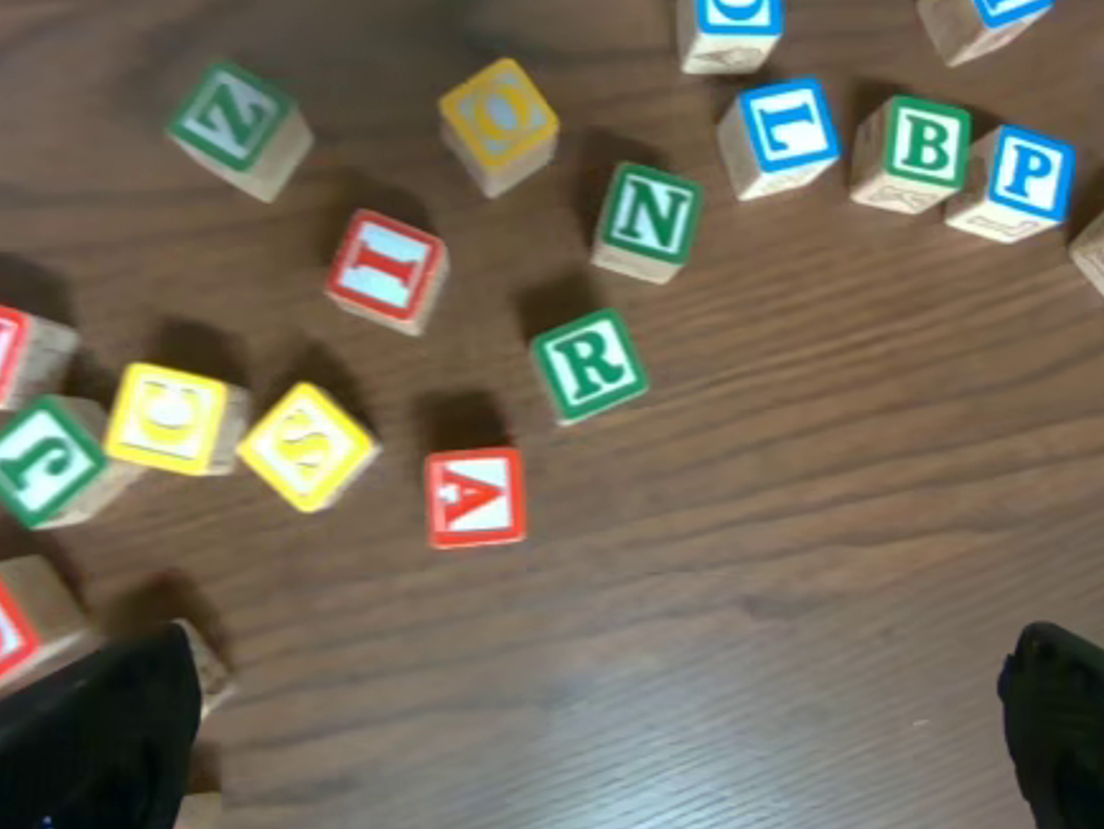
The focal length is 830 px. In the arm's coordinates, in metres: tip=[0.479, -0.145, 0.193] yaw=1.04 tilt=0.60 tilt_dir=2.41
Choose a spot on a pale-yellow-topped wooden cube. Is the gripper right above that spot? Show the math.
Pale-yellow-topped wooden cube: at (499, 123)
Going straight down, the gripper lands at: (514, 550)
Error right in the image ≈ -0.009 m
Error up in the image ≈ 0.140 m
Image right, in the arm's axes = (cos(yaw), sin(yaw)) = (cos(1.04), sin(1.04)) = (0.506, 0.862)
Image up, in the arm's axes = (-sin(yaw), cos(yaw)) = (-0.862, 0.506)
Move = error right * image right + error up * image up = -0.009 * (0.506, 0.862) + 0.140 * (-0.862, 0.506) = (-0.125, 0.063) m
Target = tip + move = (0.479, -0.145) + (-0.125, 0.063) = (0.354, -0.082) m
Length of the move = sqrt((-0.125)^2 + 0.063^2) = 0.140 m
Lined up (within 0.02 m)? 0.140 >= 0.02, so no
